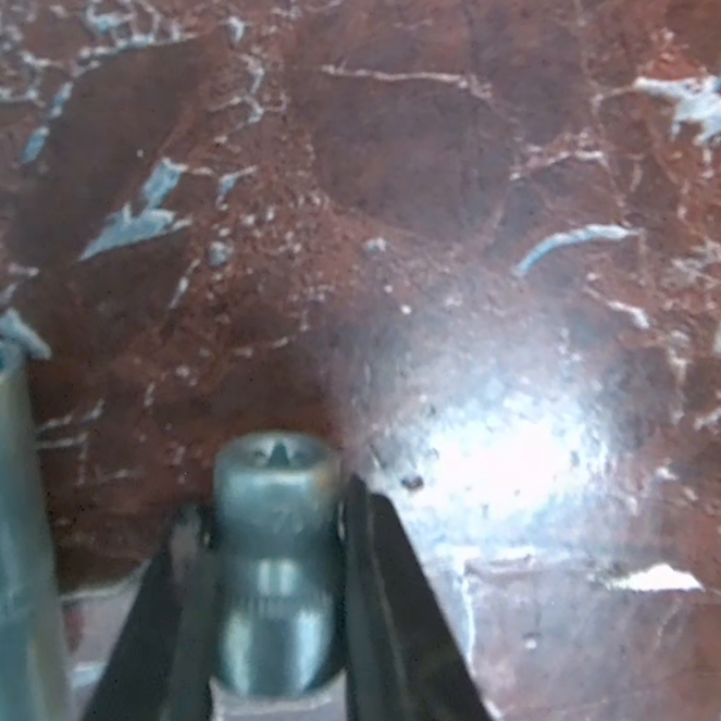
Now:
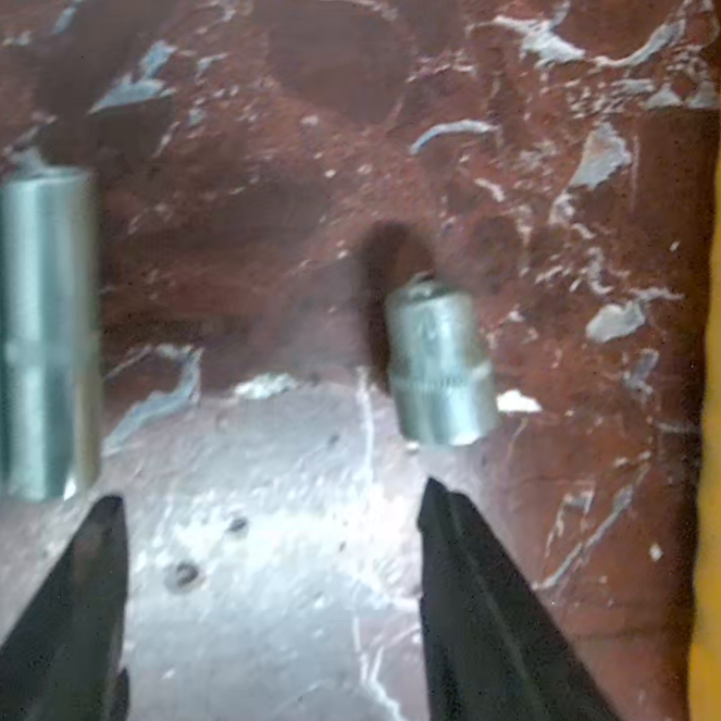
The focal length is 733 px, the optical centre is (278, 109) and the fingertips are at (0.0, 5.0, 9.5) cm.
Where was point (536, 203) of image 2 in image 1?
[696, 327]
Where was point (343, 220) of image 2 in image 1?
[426, 368]
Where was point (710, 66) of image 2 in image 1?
out of view
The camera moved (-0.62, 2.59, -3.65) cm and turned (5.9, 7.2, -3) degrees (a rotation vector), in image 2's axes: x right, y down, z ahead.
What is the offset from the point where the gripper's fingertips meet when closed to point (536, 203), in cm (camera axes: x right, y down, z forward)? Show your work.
Same point in image 1: (696, 327)
Lens distortion: small
Without the rotation = (696, 327) rotated by (-5.9, -7.2, 3) degrees = (581, 415)
Shift in y = 415 - 203 = 212 px
Pixels from centre = 415 - 109 = 306 px
Depth = (focal length × move down - pixels from centre × move ahead) / shift = (733 × 2.59 - 306 × (-3.65)) / 212 = (1898.47 - (-1116.9)) / 212 = 3015.37 / 212 = 14.2 cm
Right of the camera = (x - centre x) × depth / focal length = (536 - 278) × 14.2 / 733 = 5.0 cm
Down from the camera = (y - centre y) × depth / focal length = (203 - 109) × 14.2 / 733 = 1.8 cm
From the fingertips = (right, down, depth) - fingertips = (5.0, 1.8, 14.2) - (0.0, 5.0, 9.5) = (5.0, -3.2, 4.7) cm
Is that point where the fingertips would close? no
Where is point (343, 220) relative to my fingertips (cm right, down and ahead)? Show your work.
Same point in image 1: (426, 368)
Lens distortion: small
Without the rotation = (426, 368) rotated by (-5.9, -7.2, 3) degrees = (320, 457)
Shift in y = 457 - 220 = 237 px
Pixels from centre = 457 - 109 = 348 px
Depth = (focal length × move down - pixels from centre × move ahead) / shift = (733 × 2.59 - 348 × (-3.65)) / 237 = (1898.47 - (-1270.2)) / 237 = 3168.67 / 237 = 13.4 cm
Right of the camera = (x - centre x) × depth / focal length = (343 - 278) × 13.4 / 733 = 1.2 cm
Down from the camera = (y - centre y) × depth / focal length = (220 - 109) × 13.4 / 733 = 2.0 cm
From the fingertips = (right, down, depth) - fingertips = (1.2, 2.0, 13.4) - (0.0, 5.0, 9.5) = (1.2, -3.0, 3.9) cm
Is that point where the fingertips would close? no
